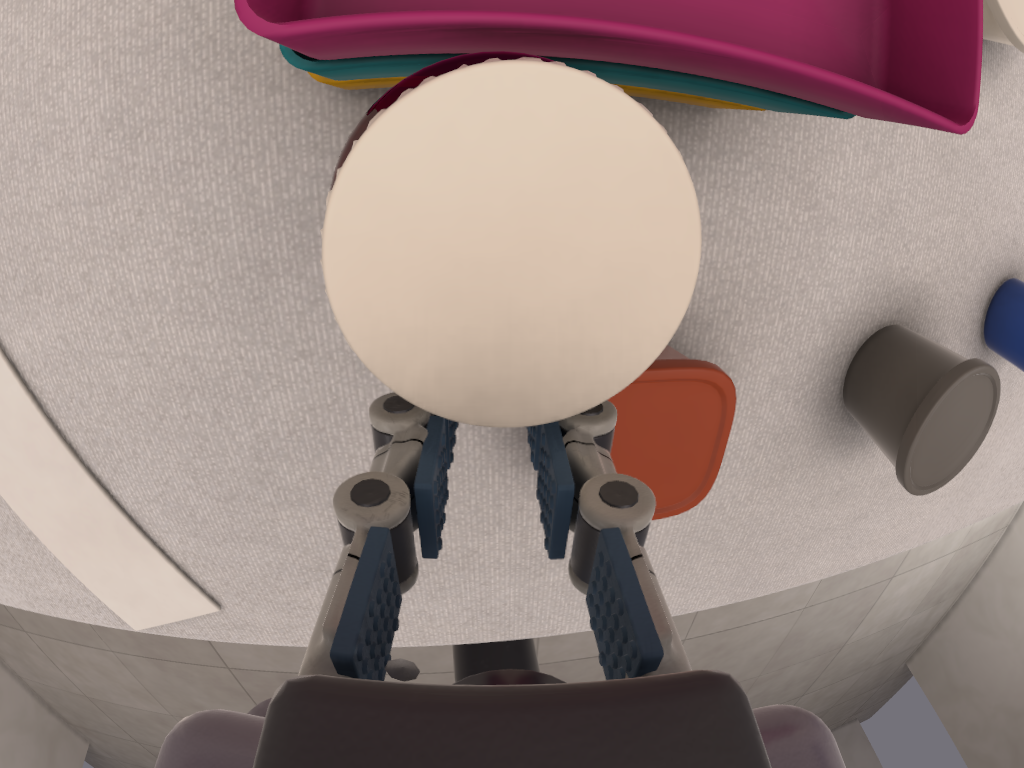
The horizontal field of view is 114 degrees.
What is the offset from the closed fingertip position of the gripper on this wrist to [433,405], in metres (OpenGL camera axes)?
(-0.010, 0.005, 0.038)

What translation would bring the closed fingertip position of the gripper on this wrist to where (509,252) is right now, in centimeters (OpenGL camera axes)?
(0.5, 3.2, 5.1)

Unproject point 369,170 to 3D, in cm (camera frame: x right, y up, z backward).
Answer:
(-2.4, 3.5, -7.8)

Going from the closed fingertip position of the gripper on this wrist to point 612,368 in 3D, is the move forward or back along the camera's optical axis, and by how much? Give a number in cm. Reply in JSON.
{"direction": "back", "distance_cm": 3.7}

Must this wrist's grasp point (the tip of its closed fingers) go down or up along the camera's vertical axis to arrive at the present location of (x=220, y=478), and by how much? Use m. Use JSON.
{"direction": "down", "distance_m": 0.047}

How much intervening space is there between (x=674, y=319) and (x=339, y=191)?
6.7cm

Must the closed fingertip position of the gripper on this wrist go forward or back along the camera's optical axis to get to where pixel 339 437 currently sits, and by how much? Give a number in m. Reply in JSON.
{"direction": "forward", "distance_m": 0.128}

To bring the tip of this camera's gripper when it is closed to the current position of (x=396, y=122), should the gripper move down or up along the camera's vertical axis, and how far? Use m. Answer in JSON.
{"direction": "up", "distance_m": 0.052}

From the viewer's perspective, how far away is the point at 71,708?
5.997 ft

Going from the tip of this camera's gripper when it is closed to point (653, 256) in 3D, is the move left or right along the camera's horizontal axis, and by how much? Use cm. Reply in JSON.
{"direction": "right", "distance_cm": 3.2}

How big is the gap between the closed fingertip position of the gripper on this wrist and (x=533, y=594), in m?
0.258

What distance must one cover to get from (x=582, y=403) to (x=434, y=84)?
6.7cm

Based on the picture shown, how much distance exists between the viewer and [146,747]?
2061 mm

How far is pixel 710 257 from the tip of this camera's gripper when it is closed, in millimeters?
166

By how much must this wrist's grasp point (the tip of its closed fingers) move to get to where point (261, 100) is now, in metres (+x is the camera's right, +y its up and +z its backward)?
(-0.103, 0.132, -0.041)

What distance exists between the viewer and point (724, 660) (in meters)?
1.959

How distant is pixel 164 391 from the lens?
240 mm

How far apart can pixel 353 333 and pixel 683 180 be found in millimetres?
67

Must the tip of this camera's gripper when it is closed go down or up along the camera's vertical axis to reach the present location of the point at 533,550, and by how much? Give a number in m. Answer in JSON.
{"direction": "down", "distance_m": 0.101}

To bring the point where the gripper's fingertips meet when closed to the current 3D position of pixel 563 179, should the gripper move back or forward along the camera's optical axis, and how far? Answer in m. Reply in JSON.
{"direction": "back", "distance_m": 0.057}
